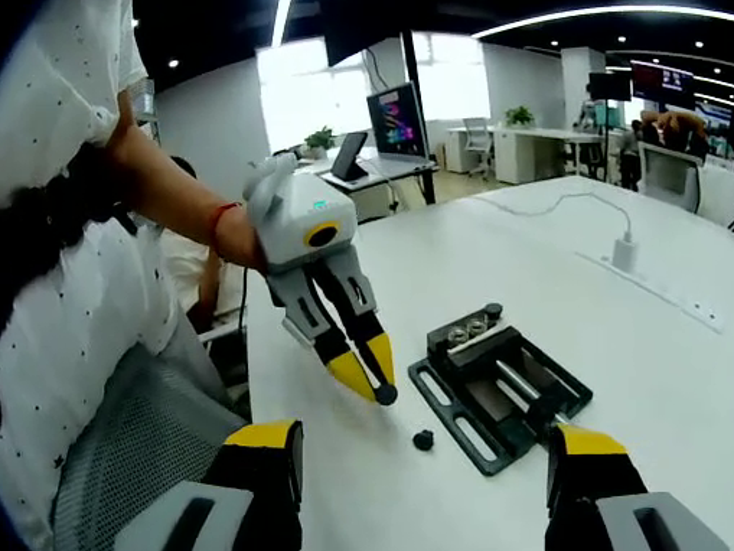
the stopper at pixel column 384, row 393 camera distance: 0.22 meters
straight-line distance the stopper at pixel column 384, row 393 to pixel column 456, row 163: 4.60 meters
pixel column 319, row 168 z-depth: 2.17 meters
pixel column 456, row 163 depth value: 4.26 meters
